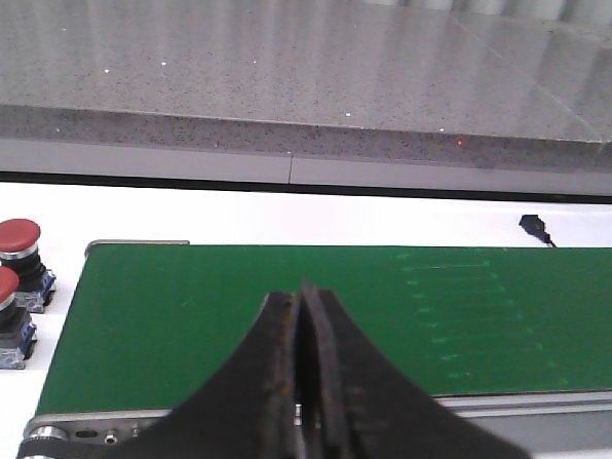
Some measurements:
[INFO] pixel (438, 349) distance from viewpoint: 35.6 centimeters
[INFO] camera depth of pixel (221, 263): 40.0 centimeters
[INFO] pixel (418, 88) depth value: 68.6 centimeters
